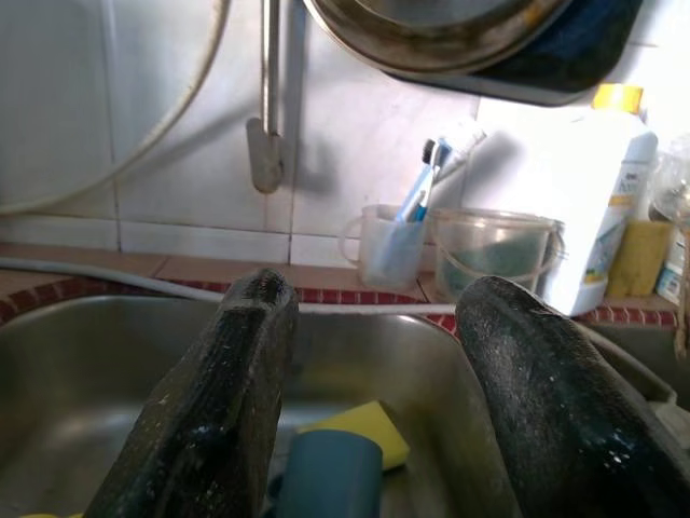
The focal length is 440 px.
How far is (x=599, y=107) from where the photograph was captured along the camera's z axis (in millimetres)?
406

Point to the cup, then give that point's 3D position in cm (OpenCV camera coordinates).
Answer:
(325, 479), at (-1.8, 16.8, 32.6)

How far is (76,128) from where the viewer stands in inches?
16.90

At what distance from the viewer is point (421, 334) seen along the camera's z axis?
1.390ft

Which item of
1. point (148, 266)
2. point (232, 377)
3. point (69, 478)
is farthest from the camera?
point (148, 266)

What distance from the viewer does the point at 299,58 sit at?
425mm

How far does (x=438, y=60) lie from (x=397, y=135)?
90 millimetres

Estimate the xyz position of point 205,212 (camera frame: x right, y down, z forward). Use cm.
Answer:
(-15.5, -4.9, 47.1)

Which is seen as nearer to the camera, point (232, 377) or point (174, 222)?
point (232, 377)

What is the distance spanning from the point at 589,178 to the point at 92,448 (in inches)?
20.74

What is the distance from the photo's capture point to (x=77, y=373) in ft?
1.296

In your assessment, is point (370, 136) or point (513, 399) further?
point (370, 136)

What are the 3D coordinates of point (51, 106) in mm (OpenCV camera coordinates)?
(-290, -147, 421)

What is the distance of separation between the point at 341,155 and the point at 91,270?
0.268 meters

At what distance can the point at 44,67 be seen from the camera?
41.0 centimetres

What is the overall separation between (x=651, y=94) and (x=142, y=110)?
536 mm

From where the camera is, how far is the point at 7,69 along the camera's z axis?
0.408 meters

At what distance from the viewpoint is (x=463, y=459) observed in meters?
0.351
